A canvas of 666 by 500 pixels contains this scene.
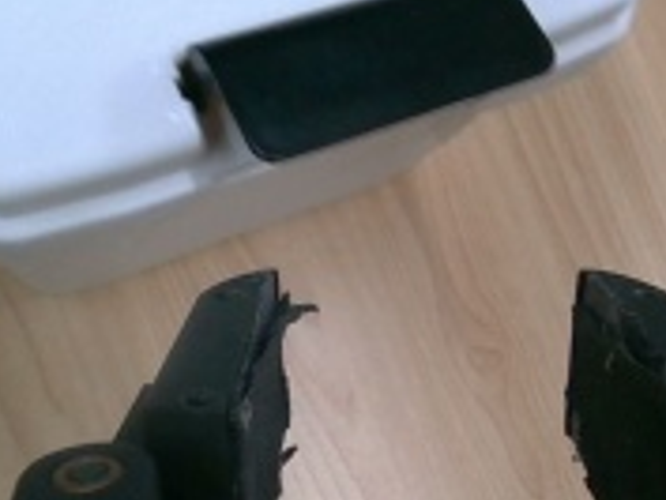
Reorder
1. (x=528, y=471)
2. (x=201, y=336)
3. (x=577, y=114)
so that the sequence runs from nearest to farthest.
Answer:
(x=201, y=336) → (x=528, y=471) → (x=577, y=114)

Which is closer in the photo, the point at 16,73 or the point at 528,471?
the point at 16,73

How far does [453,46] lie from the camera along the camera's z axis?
0.159 metres

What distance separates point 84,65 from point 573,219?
237 millimetres

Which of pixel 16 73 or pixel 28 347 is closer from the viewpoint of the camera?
pixel 16 73

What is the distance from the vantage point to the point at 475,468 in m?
0.304

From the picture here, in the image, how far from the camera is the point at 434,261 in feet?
1.048

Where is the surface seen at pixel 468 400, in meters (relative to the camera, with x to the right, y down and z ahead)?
(0.052, 0.058, 0.310)

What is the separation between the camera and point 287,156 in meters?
0.143

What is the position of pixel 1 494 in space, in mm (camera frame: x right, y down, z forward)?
(-107, 80, 264)

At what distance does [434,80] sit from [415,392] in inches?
6.86

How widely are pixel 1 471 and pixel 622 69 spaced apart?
29.8 centimetres

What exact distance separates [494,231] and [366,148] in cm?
11.6

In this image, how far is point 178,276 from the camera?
29.4 cm

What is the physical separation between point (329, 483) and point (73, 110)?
18.2cm

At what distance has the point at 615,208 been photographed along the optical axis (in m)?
0.346

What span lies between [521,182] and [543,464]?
114 millimetres

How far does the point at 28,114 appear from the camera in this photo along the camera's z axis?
0.494 ft

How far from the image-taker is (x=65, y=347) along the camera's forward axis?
0.280 meters

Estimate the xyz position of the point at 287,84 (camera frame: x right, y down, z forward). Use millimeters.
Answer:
(-8, -30, 149)

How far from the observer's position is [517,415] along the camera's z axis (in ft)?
1.029

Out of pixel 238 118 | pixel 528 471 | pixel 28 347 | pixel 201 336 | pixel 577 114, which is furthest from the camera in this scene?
pixel 577 114

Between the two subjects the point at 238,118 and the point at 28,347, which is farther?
the point at 28,347
